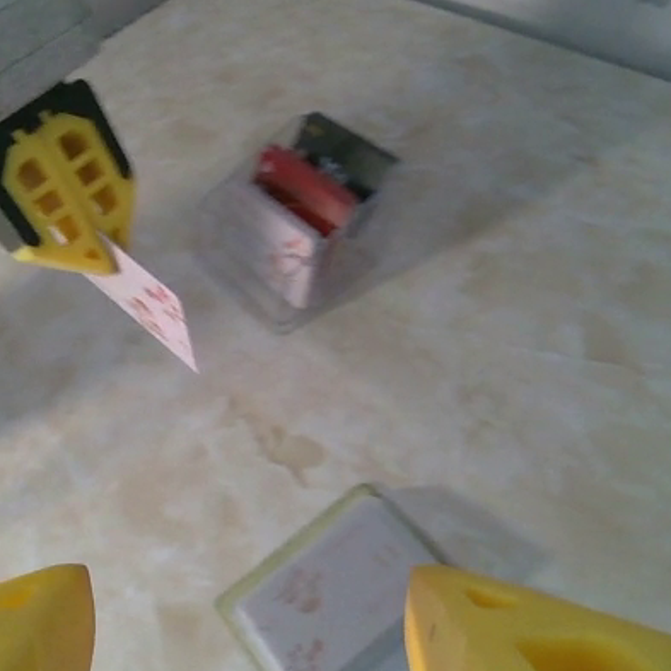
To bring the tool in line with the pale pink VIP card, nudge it left.
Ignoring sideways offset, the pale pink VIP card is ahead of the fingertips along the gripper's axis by 180 mm.
